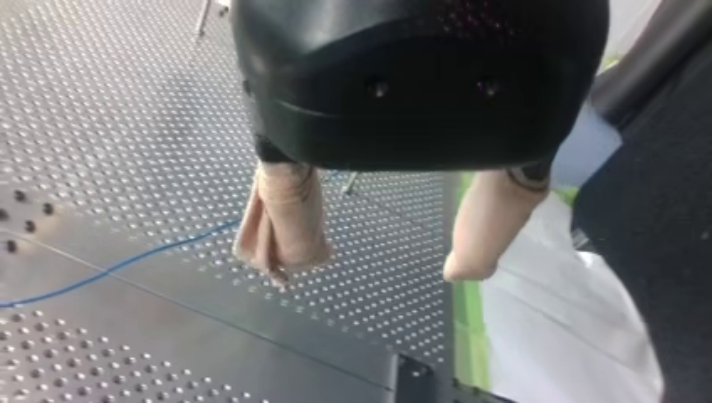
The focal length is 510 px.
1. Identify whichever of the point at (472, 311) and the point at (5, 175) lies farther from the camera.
the point at (472, 311)
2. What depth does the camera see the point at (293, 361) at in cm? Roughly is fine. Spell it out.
fifty-five centimetres
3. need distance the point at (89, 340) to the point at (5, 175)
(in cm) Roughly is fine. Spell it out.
twenty-two centimetres
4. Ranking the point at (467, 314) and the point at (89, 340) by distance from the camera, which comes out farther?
the point at (467, 314)
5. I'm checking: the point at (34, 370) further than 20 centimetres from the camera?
yes
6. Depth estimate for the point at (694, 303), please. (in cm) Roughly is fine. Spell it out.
eighty-seven centimetres
